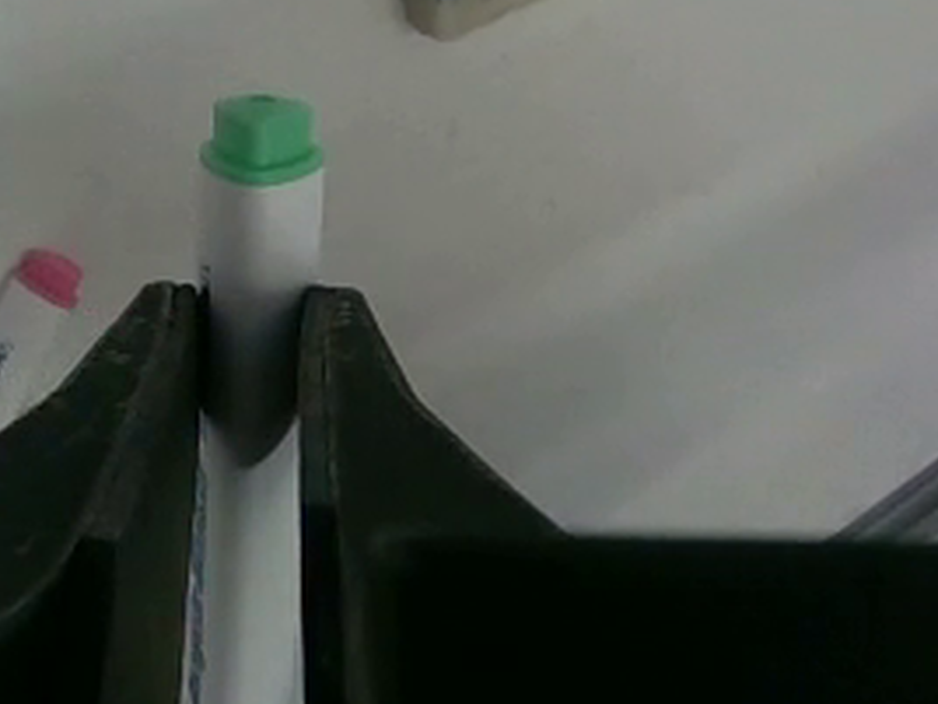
Question: If a line-scan sensor read this frame column by column starting from the left edge, which would it capture first, the green cap @ (267, 138) or the pink highlighter @ (8, 352)?
A) the pink highlighter
B) the green cap
Answer: A) the pink highlighter

Question: If only the right half of the picture were blacked out, would the pink highlighter @ (8, 352) be mostly blacked out too?
A) yes
B) no
Answer: B) no

Question: If the robot grabbed at the view's centre and missed the green cap @ (267, 138), which way should the next attempt move, right or left?
A) left
B) right
Answer: A) left

Question: Which direction should the green cap @ (267, 138) be pushed, away from the camera or toward the camera, so it ends up the same distance from the lens as the pink highlighter @ (8, 352)?
A) toward the camera
B) away from the camera
Answer: B) away from the camera

